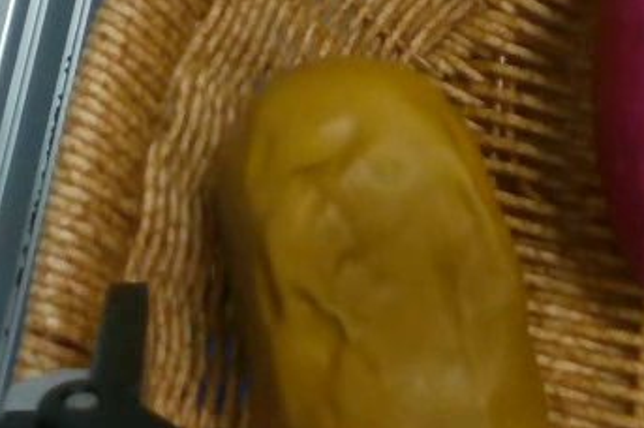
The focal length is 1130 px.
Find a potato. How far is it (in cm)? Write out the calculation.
Pixel: (374, 269)
Edges: (238, 302), (517, 263)
Apparent size = √((517 − 238)² + (302 − 263)²) = 282 px
Real size ≈ 5.1 cm
Distance = focal length × real size ÷ apparent size = 1130 × 5.1 ÷ 282 = 20.4 cm
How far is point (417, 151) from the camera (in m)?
0.205
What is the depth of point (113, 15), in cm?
21.9
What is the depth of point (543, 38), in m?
0.247
